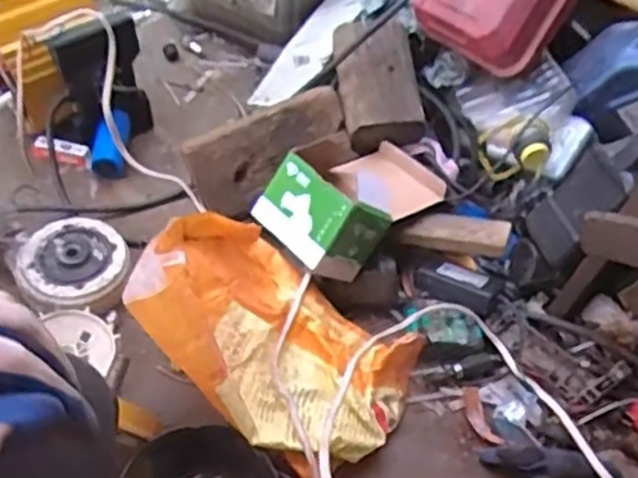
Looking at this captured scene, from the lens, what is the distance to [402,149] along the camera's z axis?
102.7cm

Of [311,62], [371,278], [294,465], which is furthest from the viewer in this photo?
[311,62]

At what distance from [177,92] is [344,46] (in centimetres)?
35.3

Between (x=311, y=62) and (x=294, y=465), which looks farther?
(x=311, y=62)

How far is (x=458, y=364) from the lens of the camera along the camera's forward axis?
919 millimetres

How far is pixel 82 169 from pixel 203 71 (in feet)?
0.967

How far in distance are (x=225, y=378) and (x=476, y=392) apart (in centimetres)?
35.8

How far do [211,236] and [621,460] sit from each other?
0.561 meters

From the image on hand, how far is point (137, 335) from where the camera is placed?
936 mm

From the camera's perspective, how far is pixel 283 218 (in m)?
0.910

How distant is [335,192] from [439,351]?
249 mm

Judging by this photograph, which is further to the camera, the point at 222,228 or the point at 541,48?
the point at 541,48

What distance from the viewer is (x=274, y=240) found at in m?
0.929

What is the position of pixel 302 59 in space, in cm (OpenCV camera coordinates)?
(-2.8, -26.0, 112.0)

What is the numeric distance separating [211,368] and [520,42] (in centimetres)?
61.6

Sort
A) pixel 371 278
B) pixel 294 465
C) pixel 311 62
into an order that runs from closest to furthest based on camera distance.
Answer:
1. pixel 294 465
2. pixel 371 278
3. pixel 311 62

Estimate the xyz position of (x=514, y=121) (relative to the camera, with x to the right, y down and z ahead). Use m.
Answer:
(0.260, -0.152, 1.022)

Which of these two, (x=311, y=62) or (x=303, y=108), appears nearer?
(x=303, y=108)

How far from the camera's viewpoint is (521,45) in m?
1.014

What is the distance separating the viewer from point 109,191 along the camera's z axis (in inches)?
43.17

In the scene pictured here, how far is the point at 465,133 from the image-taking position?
1.057m

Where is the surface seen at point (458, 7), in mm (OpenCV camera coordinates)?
(182, -299, 1020)

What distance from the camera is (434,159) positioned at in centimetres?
103.8
